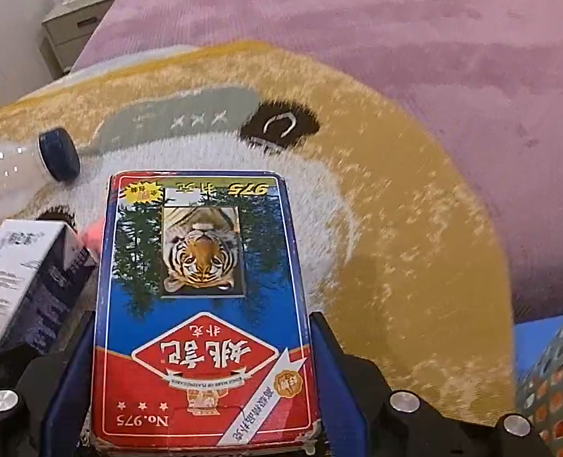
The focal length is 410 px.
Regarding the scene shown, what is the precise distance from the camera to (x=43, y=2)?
174.4 centimetres

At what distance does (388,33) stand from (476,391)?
2.625 ft

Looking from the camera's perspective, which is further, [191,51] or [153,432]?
[191,51]

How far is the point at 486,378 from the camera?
0.157 metres

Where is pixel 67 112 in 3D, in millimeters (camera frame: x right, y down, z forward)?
(-198, -111, 336)

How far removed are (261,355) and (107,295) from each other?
4.7 centimetres

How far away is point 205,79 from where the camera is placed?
0.327m

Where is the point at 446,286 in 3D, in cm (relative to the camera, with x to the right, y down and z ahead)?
(8.2, 2.8, 18.8)

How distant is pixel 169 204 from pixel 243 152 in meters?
0.145

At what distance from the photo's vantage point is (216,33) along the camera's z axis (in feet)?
2.833

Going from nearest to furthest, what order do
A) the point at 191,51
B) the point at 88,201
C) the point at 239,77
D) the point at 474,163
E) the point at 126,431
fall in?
1. the point at 126,431
2. the point at 88,201
3. the point at 239,77
4. the point at 191,51
5. the point at 474,163

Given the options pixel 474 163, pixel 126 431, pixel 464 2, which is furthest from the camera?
pixel 464 2

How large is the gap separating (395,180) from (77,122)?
27.1cm

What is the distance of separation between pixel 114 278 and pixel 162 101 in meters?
0.247

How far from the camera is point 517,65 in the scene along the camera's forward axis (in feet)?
2.198

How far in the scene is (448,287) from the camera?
18.8cm

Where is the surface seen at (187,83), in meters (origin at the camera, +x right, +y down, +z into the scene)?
(-0.078, -0.125, 0.330)

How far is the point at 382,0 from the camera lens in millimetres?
910

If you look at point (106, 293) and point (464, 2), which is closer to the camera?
point (106, 293)

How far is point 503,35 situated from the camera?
2.488 ft

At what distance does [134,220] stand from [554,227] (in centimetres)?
50.2

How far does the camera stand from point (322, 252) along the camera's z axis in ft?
0.689

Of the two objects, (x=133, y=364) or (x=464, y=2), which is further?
(x=464, y=2)
